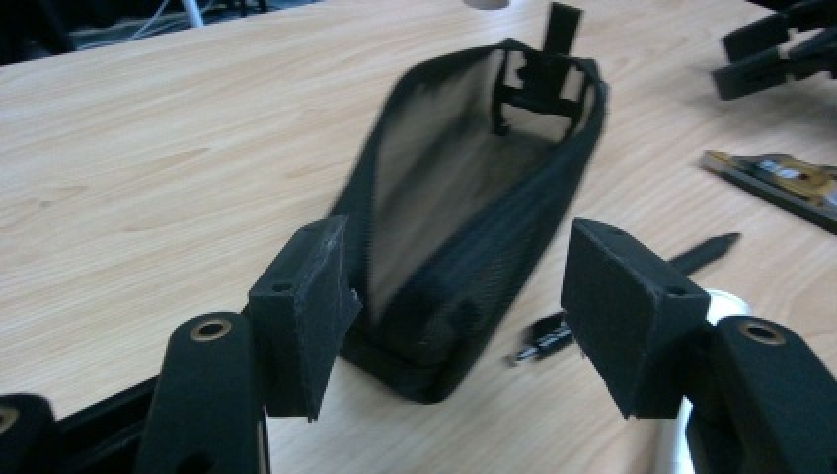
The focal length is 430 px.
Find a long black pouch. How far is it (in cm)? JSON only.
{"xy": [455, 200], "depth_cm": 25.2}
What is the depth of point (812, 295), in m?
0.211
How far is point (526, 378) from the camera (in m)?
0.183
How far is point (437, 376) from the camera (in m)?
0.159
